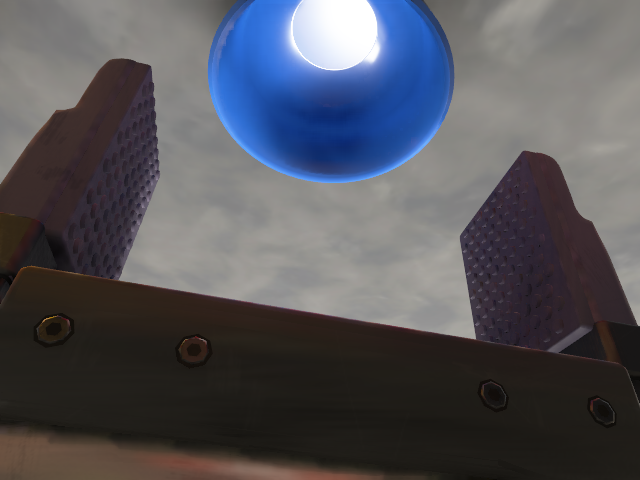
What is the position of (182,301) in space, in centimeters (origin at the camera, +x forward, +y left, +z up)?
(6.6, 2.0, -0.9)

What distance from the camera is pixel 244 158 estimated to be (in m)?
0.244

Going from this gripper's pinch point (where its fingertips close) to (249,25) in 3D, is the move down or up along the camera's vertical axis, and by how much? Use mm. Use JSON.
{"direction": "up", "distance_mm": 55}

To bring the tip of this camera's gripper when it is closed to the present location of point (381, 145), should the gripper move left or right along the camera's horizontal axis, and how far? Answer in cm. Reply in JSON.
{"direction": "right", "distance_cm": 2.1}

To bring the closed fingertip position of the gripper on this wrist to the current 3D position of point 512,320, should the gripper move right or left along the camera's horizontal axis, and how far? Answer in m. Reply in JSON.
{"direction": "right", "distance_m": 0.043}

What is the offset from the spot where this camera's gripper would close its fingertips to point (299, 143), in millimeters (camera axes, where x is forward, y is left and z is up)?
(58, 11, 18)

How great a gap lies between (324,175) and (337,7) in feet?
0.205

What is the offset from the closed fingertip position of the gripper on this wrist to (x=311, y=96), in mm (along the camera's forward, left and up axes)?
(66, 6, 39)

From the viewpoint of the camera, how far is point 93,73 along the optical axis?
209 millimetres

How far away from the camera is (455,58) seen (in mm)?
194

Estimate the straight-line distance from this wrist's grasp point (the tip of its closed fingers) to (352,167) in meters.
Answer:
0.055

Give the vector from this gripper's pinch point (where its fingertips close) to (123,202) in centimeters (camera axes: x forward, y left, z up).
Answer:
(-2.5, 4.7, -1.3)

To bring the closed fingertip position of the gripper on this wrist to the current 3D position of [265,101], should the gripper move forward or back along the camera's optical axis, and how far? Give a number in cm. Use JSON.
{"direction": "forward", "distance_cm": 5.5}

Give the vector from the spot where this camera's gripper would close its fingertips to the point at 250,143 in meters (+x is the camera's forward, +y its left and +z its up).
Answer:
(0.043, 0.029, 0.015)

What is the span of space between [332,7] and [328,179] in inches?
2.51

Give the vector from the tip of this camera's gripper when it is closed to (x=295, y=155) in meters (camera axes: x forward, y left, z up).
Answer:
(0.055, 0.013, 0.012)

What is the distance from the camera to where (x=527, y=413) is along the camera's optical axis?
6.7cm

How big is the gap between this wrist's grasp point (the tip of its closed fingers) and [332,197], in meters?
0.133

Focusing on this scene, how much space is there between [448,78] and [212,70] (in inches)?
2.94

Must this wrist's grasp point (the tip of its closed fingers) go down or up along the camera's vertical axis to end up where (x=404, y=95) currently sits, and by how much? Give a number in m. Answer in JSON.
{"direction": "up", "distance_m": 0.035}
